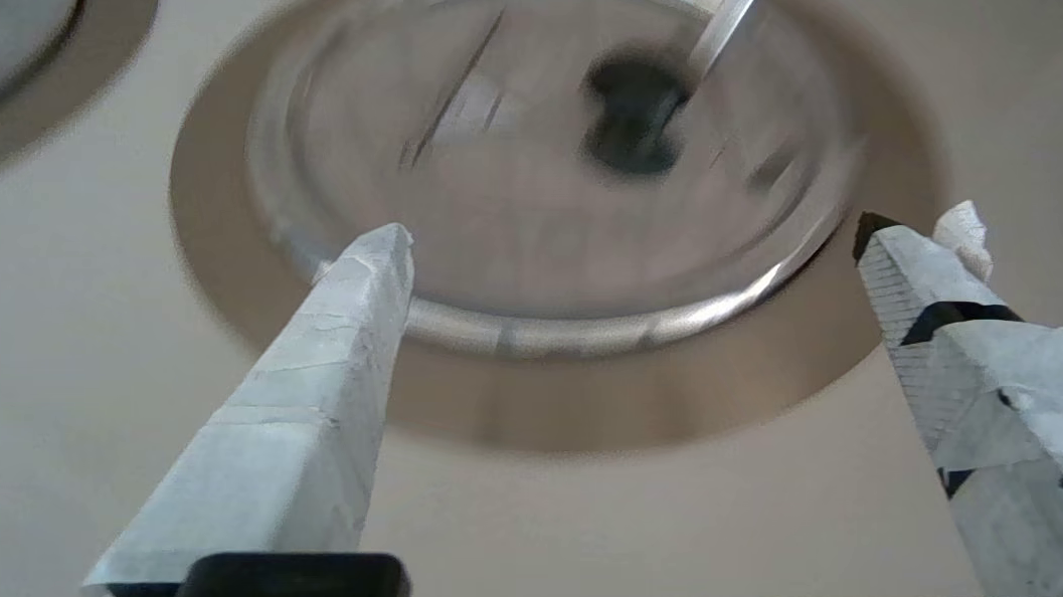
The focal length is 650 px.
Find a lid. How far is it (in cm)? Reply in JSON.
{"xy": [430, 108], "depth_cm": 27.6}
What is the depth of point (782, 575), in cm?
16.4
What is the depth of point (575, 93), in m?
0.283
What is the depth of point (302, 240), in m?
0.225
